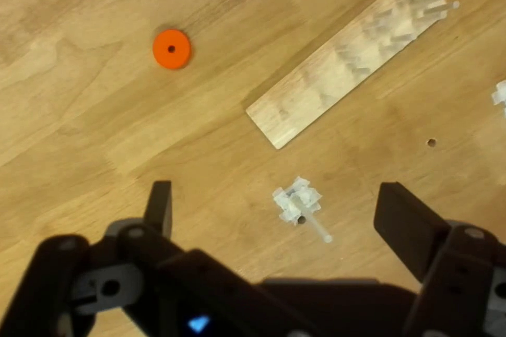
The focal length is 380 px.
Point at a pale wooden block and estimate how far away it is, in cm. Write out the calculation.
Location: (328, 73)
Endpoints: (332, 37), (365, 79)
Apparent size = sqrt((365 - 332)^2 + (79 - 37)^2) = 53 px
Real size ≈ 5.4 cm
Depth = focal length * real size / apparent size = 380 * 5.4 / 53 = 38.7 cm
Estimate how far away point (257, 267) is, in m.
0.423
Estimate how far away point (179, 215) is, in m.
0.410
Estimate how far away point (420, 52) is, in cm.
38.9
